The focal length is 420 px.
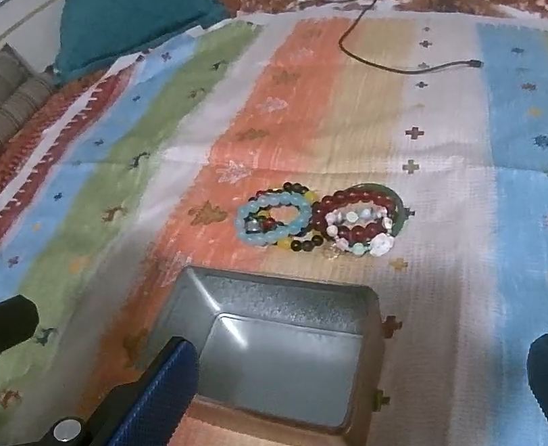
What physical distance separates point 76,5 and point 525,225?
1095 millimetres

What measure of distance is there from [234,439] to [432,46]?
0.56m

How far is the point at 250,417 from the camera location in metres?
0.21

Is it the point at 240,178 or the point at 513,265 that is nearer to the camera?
the point at 513,265

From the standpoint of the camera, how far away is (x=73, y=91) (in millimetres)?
755

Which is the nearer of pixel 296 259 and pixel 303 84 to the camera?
pixel 296 259

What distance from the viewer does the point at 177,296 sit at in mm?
286

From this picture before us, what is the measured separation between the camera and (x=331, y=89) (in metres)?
0.52

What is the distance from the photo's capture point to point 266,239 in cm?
37.6

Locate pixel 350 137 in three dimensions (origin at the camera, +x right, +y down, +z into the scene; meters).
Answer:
(0.082, -0.094, 0.445)

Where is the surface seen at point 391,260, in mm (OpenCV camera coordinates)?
(95, 31, 328)

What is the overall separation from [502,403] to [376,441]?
0.284 ft

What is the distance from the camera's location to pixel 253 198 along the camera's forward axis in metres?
0.41

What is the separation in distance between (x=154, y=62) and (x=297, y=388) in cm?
64.8

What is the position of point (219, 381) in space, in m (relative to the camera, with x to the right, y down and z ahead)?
(-0.044, 0.115, 0.292)

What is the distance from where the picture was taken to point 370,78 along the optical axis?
0.52 metres

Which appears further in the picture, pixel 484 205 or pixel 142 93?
pixel 142 93

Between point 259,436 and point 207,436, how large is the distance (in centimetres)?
4.1

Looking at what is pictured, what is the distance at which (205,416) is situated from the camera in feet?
0.83

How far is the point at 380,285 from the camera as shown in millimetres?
316

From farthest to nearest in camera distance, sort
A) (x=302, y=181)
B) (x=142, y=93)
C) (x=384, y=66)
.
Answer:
1. (x=142, y=93)
2. (x=384, y=66)
3. (x=302, y=181)

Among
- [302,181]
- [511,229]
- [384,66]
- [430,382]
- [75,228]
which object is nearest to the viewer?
[430,382]

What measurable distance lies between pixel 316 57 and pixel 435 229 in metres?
0.36
